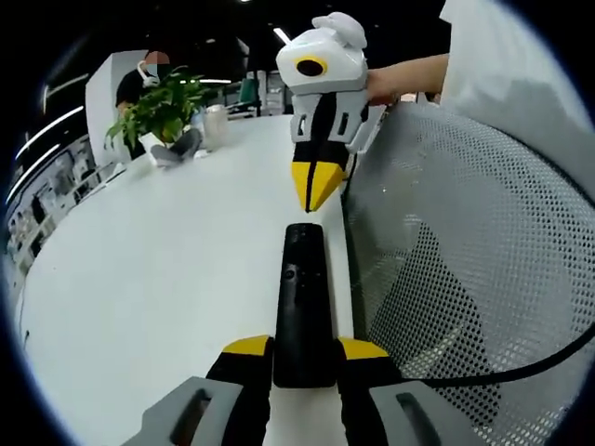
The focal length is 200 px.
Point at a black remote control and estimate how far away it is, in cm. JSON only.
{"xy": [304, 350], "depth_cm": 10.4}
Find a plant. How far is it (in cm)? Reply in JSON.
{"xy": [162, 111], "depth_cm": 36.2}
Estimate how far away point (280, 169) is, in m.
0.355
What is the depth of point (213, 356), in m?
0.112
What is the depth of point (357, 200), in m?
0.237
